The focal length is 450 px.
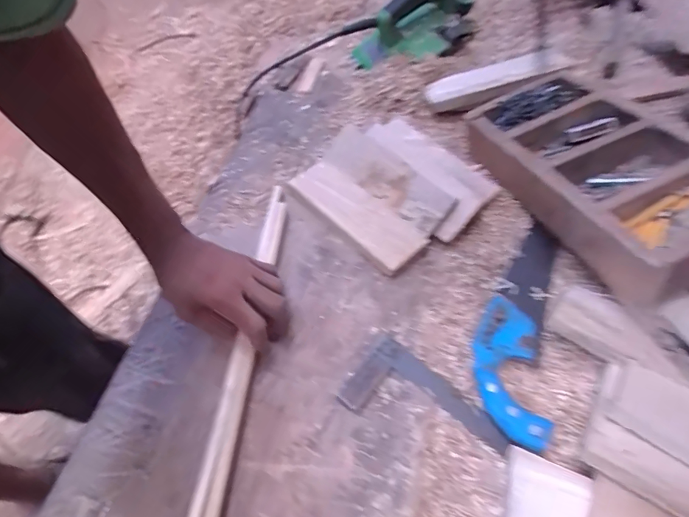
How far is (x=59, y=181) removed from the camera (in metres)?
1.46

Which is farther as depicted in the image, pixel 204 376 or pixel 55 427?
pixel 55 427

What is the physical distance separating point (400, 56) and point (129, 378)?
63.7cm

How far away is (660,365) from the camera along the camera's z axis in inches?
18.46

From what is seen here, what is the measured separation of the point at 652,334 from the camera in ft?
1.61

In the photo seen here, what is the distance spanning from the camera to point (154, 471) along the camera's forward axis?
45.2 cm

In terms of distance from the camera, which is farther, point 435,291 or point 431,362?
point 435,291

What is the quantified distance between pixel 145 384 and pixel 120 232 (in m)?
0.98

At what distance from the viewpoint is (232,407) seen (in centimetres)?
48.7

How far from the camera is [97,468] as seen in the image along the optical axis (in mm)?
452

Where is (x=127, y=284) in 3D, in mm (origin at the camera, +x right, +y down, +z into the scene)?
(-628, 75, 1314)

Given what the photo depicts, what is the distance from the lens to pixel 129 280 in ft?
4.31

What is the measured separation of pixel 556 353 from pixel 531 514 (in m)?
0.19

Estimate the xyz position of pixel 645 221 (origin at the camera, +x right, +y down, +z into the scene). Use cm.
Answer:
(34.3, -4.3, 51.9)

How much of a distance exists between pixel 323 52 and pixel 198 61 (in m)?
0.56

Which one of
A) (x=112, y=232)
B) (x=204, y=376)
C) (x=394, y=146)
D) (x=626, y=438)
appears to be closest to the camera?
(x=626, y=438)

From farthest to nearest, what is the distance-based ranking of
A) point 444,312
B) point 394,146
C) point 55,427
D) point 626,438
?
point 55,427 → point 394,146 → point 444,312 → point 626,438

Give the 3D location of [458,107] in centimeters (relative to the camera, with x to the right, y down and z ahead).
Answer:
(18.7, -24.8, 74.9)

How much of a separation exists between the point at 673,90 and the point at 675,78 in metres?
0.02

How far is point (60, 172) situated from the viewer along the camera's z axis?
146.1cm

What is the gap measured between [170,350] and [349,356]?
0.685 feet

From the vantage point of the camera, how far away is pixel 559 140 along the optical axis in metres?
0.66

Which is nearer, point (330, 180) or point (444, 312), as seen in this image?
point (444, 312)
